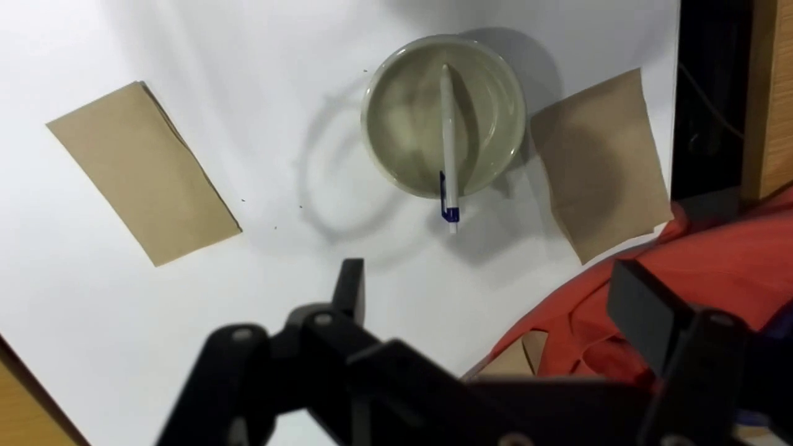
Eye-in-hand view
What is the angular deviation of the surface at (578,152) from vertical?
87°

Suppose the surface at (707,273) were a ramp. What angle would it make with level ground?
18°

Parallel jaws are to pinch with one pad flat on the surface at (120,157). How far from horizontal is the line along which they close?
89°

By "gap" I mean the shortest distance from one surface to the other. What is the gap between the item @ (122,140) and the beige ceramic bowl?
17 centimeters

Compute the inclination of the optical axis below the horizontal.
63°

